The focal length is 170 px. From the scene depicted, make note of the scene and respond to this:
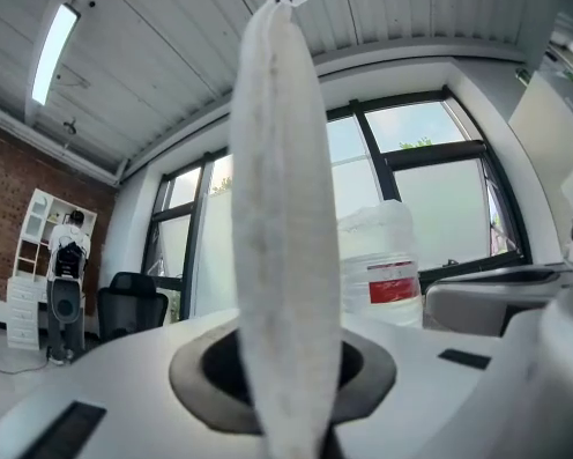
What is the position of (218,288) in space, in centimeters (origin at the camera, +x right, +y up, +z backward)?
(-58.3, -52.3, -143.0)

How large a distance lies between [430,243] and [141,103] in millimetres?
2908

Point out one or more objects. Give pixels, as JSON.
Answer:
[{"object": "cushion", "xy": [285, 209]}]

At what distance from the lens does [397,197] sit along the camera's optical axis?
3.242ft

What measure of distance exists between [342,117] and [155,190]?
2505mm

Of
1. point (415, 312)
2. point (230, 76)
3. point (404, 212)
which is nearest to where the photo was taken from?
point (415, 312)

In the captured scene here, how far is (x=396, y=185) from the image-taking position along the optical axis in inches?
40.68

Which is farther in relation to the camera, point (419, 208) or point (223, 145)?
point (223, 145)

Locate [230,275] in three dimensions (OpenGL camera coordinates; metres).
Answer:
(-0.470, -0.397, -1.417)

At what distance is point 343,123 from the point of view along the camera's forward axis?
135.9 cm

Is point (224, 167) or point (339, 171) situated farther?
point (224, 167)

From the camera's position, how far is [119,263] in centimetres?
162.7

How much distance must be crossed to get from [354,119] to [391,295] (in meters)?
1.460

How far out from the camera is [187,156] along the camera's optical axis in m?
1.881

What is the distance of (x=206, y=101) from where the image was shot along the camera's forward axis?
1.451 m

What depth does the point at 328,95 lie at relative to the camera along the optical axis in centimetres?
122.7

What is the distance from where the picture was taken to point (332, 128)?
139.1 centimetres

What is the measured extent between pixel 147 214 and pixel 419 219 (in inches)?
113.09
